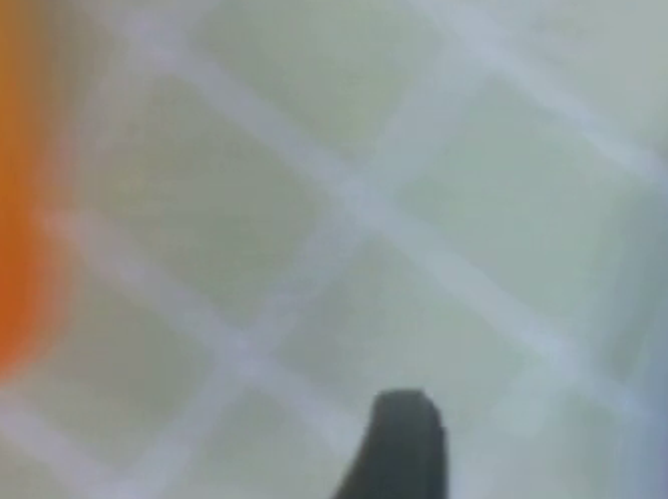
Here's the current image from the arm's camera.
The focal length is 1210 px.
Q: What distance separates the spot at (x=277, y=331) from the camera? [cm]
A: 24.7 centimetres
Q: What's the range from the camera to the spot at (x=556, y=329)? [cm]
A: 24.4 centimetres
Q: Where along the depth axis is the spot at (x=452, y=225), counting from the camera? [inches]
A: 9.6 inches
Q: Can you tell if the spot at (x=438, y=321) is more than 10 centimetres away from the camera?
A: yes
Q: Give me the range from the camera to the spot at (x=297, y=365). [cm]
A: 24.8 centimetres
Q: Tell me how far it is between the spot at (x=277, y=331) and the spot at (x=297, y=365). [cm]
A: 0.8 centimetres
